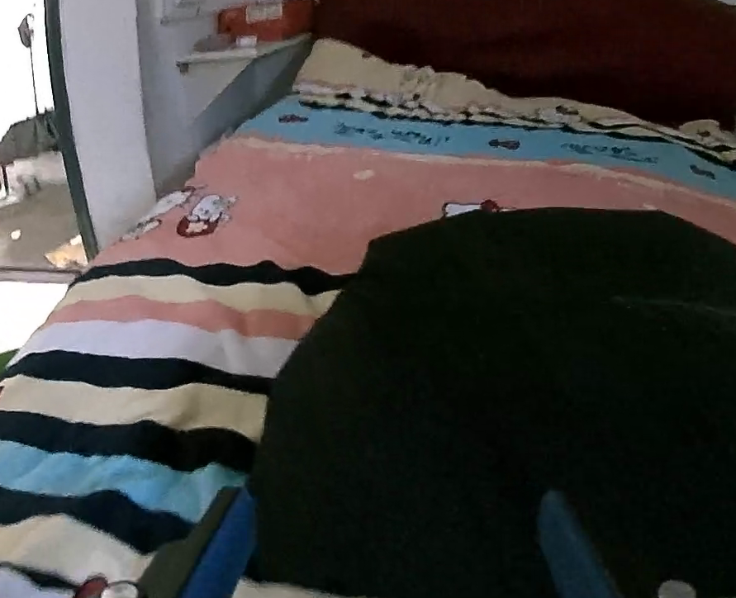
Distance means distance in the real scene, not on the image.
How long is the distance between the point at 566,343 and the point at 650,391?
5.5cm

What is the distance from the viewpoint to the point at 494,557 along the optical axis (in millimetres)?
222

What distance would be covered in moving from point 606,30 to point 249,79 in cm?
111.7

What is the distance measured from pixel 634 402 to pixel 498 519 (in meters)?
0.091

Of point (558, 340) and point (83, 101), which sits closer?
point (558, 340)

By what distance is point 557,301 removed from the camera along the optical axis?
0.947 feet

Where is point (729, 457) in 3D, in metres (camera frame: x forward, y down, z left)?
(0.192, 0.072, -0.176)

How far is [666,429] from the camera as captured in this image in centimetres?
21.1

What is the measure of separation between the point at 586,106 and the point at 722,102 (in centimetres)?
56.6

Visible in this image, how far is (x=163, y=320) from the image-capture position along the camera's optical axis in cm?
47.4

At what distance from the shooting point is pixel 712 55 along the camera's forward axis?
4.233 feet

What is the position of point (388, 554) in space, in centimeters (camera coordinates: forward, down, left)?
(23.1, 12.7, -0.9)

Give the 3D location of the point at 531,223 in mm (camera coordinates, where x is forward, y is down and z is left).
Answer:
(357, -57, -119)

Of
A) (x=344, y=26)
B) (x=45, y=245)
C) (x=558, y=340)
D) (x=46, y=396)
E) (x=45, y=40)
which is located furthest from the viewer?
(x=45, y=245)

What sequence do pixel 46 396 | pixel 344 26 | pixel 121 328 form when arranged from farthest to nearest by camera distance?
pixel 344 26
pixel 121 328
pixel 46 396

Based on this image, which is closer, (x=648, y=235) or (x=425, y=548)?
(x=425, y=548)

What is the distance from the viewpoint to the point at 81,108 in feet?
3.687

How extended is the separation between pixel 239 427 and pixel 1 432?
0.779 ft

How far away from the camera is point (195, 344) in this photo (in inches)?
17.40

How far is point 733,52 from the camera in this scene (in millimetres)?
1267

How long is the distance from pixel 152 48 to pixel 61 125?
0.330 metres

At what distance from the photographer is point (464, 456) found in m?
0.242

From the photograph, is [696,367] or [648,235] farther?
[648,235]
